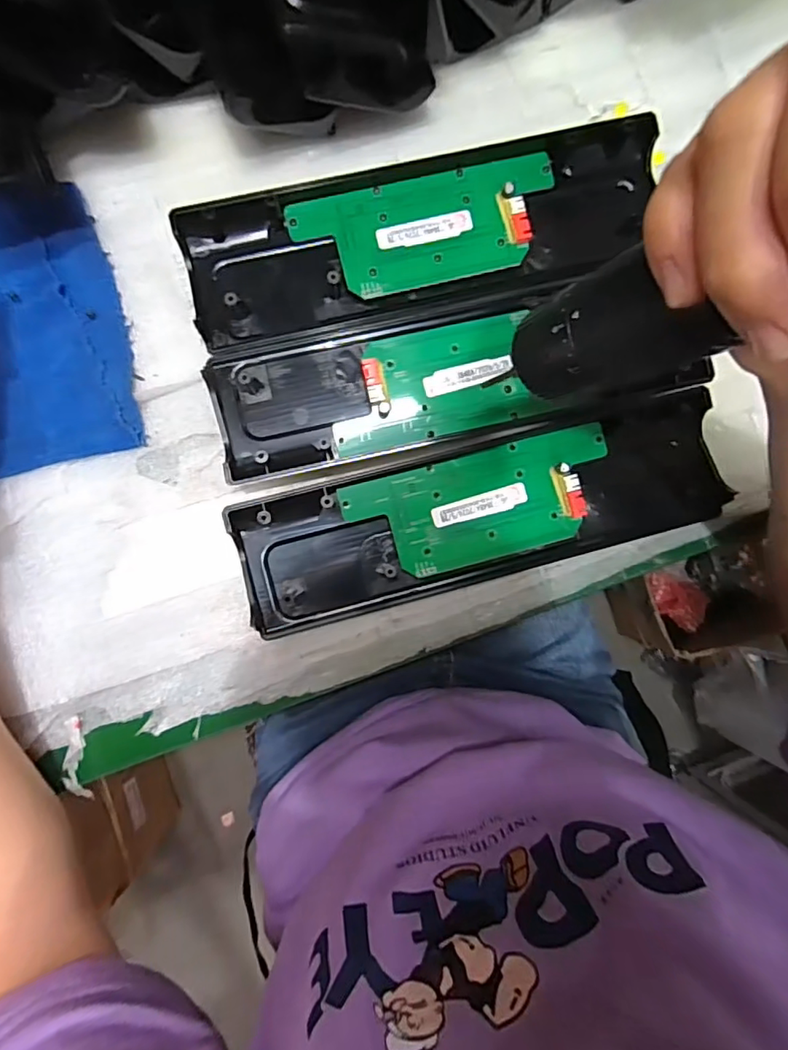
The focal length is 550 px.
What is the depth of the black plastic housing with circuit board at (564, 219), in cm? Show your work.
Edge pixels: (189, 284), (652, 188)
Real span ≈ 23.9 cm
Span in the image = √((652 - 189)² + (284 - 188)²) = 473 px
Distance from the camera = focal length × real span / span in the image = 550 × 23.9 / 473 = 27.8 cm
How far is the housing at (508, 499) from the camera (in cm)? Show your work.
Edge pixels: (242, 573), (708, 447)
Real span ≈ 24.6 cm
Span in the image = √((708 - 242)² + (573 - 447)²) = 483 px
Distance from the camera = focal length × real span / span in the image = 550 × 24.6 / 483 = 28.0 cm
